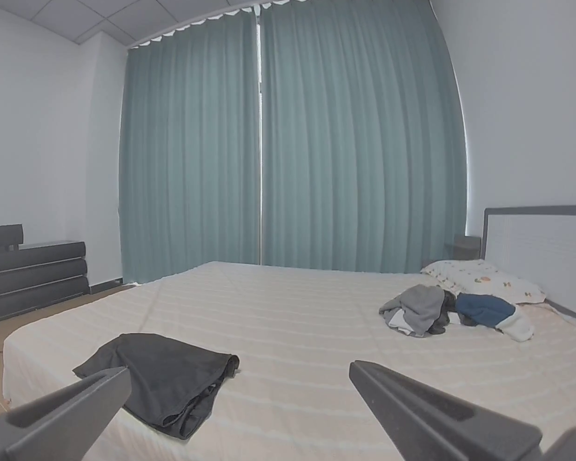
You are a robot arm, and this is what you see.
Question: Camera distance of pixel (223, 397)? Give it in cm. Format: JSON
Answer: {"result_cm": 38.4}

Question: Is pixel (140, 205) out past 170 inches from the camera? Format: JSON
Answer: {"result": false}

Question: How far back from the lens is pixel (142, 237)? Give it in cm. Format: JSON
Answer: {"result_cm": 228.0}

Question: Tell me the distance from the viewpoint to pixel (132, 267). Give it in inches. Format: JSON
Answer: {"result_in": 91.8}

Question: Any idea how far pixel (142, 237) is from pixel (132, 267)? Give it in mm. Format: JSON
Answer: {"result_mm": 396}

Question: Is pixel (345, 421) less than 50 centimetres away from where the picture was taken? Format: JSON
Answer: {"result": true}

